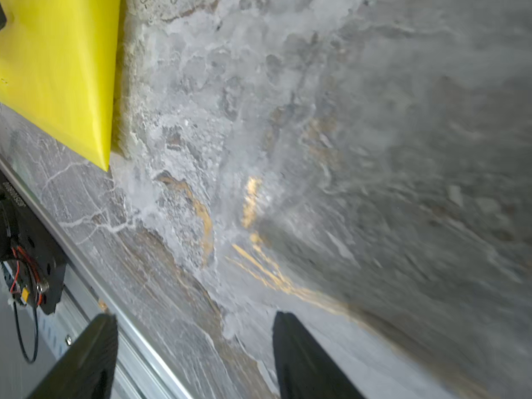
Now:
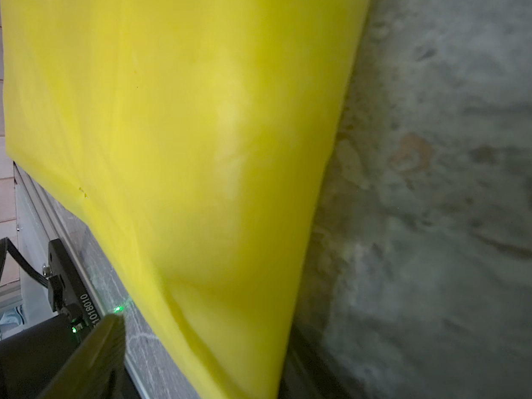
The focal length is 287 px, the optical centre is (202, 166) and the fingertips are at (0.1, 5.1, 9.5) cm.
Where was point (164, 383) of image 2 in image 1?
[64, 204]
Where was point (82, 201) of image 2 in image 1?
[4, 88]
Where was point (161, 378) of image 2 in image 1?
[62, 202]
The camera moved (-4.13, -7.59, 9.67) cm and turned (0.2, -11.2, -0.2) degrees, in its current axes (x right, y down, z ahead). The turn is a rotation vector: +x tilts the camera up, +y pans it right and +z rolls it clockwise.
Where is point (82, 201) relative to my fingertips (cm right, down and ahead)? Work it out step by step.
Same point in image 1: (4, 88)
Lens distortion: small, but non-square pixels can throw off triangulation
Depth: about 15.5 cm
Right of the camera = (x - centre x) * depth / focal length = (82 - 202) * 15.5 / 287 = -6.5 cm
Down from the camera = (y - centre y) * depth / focal length = (201 - 166) * 15.5 / 287 = 1.9 cm
From the fingertips = (right, down, depth) - fingertips = (-6.5, 1.9, 15.5) - (0.1, 5.1, 9.5) = (-6.6, -3.2, 6.0) cm
Is that point where the fingertips would close? no
